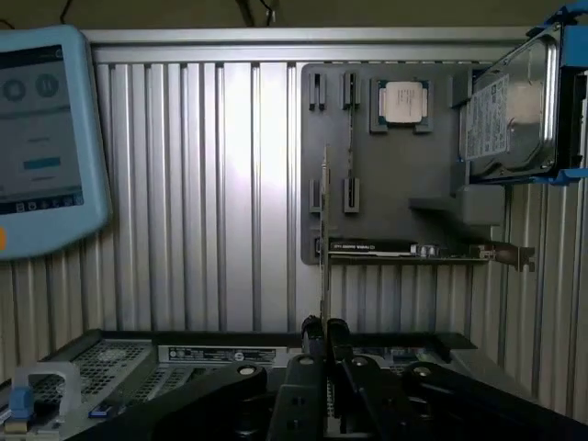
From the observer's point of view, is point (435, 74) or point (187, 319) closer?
point (435, 74)

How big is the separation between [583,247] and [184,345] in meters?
0.457

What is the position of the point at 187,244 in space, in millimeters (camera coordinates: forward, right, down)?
(405, -118, 23)

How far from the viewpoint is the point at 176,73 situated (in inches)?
15.46

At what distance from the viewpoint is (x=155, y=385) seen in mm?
347

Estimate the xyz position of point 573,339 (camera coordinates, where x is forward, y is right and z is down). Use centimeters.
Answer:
(40.6, 31.8, 13.0)

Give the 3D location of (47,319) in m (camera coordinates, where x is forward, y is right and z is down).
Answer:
(0.412, -0.283, 0.109)

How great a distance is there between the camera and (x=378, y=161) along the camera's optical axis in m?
0.386

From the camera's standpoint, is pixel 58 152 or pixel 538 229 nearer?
pixel 58 152

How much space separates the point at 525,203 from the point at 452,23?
1082mm

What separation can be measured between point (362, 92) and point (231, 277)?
24.6cm

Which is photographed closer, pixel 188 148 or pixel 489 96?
pixel 489 96

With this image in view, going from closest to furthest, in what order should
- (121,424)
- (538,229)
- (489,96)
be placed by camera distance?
(121,424) < (489,96) < (538,229)

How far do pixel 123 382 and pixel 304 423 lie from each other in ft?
0.989

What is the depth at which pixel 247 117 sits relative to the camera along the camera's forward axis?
39.6cm

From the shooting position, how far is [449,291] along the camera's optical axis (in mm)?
404

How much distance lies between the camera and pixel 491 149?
30.9cm

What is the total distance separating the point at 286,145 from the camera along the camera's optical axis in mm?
397

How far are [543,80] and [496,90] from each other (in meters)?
0.060

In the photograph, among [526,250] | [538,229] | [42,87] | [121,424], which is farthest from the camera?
[538,229]

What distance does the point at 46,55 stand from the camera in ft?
1.184

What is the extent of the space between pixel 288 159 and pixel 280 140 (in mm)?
23

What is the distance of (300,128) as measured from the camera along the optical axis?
0.388 meters
